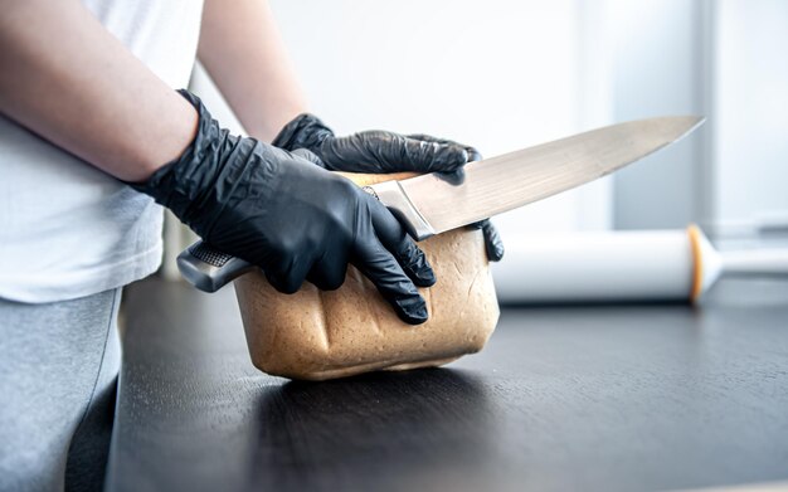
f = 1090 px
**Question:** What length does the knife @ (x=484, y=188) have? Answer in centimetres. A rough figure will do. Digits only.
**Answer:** 34

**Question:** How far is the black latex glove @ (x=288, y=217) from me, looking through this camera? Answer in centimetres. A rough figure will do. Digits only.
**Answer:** 63

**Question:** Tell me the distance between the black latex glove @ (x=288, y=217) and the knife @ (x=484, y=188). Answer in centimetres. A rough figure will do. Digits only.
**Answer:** 13

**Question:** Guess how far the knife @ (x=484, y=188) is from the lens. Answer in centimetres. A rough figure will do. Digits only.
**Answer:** 68

